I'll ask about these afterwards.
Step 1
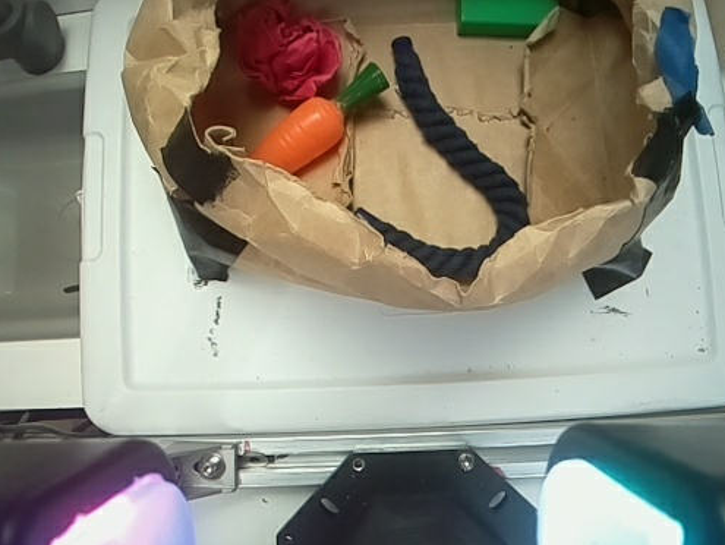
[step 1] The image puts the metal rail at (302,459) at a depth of twenty-seven centimetres.
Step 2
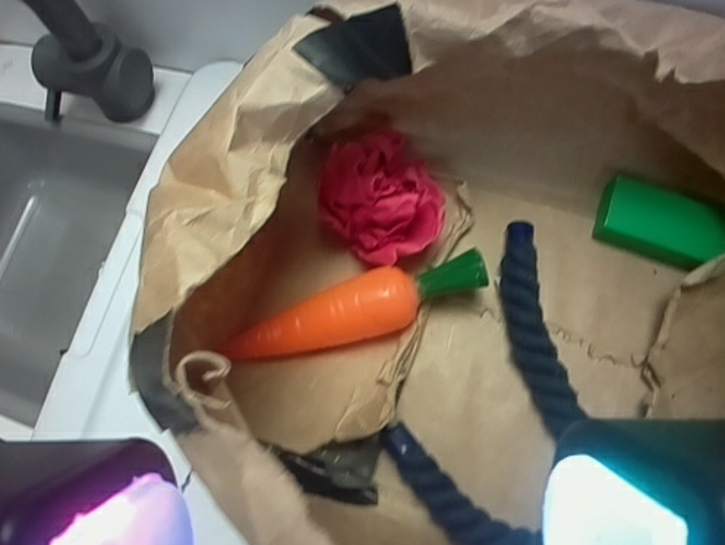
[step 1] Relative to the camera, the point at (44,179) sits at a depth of thirty-six centimetres.
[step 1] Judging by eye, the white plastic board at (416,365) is twenty-eight centimetres from the camera.
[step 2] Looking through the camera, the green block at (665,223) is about twenty-two centimetres away.
